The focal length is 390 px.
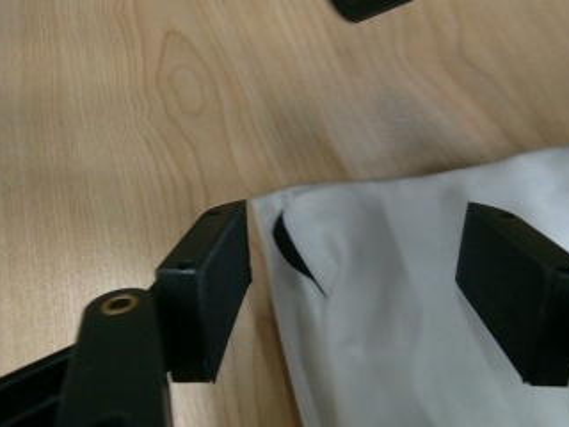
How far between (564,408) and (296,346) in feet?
0.272

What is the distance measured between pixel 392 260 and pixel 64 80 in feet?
0.468

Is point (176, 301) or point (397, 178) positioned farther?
point (397, 178)

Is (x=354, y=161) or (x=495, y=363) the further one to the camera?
(x=354, y=161)

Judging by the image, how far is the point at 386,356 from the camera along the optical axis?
0.119 metres

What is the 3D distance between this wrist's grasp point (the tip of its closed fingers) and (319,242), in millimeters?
22

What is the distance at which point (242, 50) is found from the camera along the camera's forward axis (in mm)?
165

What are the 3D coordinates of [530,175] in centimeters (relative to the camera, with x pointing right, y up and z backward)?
(9.6, 1.5, -14.2)

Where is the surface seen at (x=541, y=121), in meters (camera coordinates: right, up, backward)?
(0.109, 0.039, -0.155)

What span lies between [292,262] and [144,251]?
4.9cm

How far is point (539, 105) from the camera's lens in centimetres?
15.8

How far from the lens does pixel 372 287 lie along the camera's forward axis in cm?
12.7

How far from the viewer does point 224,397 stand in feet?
0.377

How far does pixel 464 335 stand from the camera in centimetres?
12.1

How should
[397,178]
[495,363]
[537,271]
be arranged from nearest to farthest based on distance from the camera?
[537,271] < [495,363] < [397,178]

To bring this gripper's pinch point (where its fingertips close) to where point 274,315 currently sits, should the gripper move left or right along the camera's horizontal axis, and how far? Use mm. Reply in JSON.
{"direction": "left", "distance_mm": 21}

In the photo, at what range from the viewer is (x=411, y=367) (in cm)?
11.8

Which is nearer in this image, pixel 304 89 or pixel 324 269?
pixel 324 269

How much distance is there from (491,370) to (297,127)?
109mm

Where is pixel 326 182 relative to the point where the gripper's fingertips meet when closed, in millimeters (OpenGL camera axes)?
(-2, 18, -31)

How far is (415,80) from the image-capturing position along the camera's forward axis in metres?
0.161

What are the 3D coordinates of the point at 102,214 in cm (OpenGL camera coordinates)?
(-6.1, 0.0, -13.6)

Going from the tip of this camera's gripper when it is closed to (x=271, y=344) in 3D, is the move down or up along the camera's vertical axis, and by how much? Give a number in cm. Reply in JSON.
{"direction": "down", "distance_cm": 3.4}

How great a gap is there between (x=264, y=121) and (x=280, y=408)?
10.1 centimetres

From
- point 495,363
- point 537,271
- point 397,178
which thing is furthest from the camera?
point 397,178

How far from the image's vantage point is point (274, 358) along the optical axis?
0.119m

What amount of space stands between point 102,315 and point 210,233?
0.081 ft
